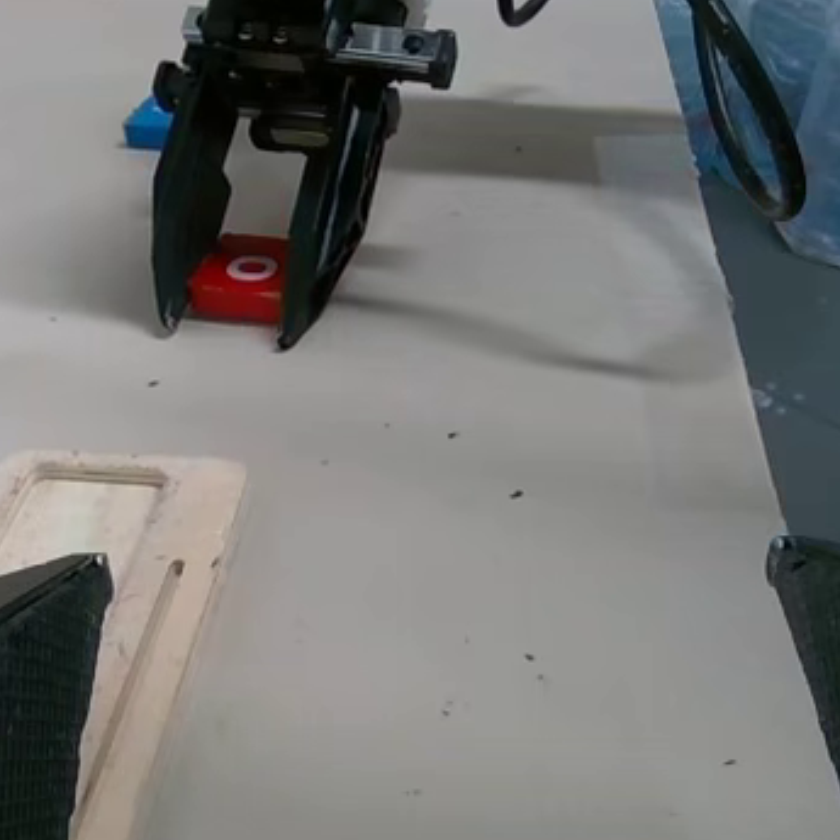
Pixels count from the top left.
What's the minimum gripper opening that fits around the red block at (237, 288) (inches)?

~1.0in.

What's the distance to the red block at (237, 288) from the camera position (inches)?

~10.7in.

